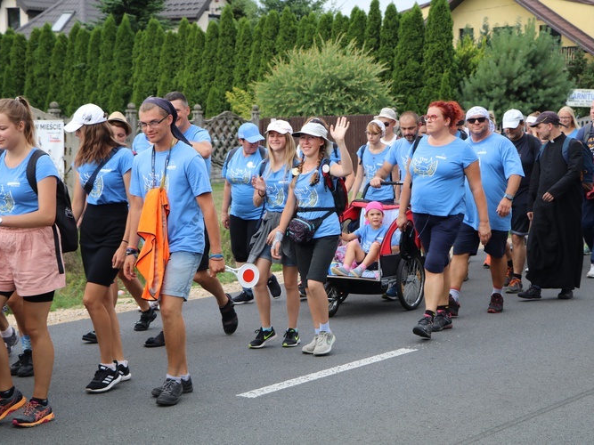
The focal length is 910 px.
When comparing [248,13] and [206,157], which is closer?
[206,157]

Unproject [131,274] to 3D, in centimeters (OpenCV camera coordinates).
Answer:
(-114, 36, 625)

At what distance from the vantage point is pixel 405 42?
29448 mm

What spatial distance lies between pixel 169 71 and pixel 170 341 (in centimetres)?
2711

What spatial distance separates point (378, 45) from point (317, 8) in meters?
23.0

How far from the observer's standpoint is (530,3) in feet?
162

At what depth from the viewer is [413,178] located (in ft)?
27.3

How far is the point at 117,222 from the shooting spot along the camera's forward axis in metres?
6.62

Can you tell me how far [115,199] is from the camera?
6657mm

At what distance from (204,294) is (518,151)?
4.24 metres

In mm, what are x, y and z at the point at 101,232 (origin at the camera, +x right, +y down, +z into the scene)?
(-1419, 74, 6566)

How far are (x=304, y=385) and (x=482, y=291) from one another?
16.1ft

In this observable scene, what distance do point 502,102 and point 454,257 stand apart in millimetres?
22860

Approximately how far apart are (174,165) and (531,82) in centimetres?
2693

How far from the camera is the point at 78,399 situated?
630 cm

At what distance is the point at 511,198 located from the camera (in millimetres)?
9220

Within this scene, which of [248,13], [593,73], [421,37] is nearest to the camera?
[421,37]

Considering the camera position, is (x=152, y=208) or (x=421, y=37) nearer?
(x=152, y=208)

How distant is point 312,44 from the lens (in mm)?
29820

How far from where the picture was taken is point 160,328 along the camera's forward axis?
8.85 metres

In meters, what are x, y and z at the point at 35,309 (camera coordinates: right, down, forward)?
(-1.63, 0.54, 5.64)

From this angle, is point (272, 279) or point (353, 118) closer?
point (272, 279)

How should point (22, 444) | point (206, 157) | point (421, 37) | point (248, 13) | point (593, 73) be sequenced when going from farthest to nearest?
point (248, 13)
point (593, 73)
point (421, 37)
point (206, 157)
point (22, 444)
